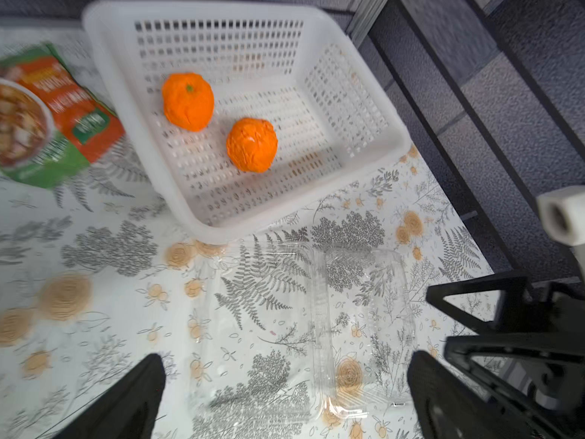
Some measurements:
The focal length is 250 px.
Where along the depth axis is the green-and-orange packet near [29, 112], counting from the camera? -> roughly 0.261 meters
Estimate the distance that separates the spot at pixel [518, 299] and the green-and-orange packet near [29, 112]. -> roughly 0.503 meters
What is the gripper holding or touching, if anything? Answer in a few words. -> Nothing, as far as can be seen
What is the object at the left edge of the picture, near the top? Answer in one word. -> Packet
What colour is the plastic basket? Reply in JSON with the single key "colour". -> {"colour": "white"}
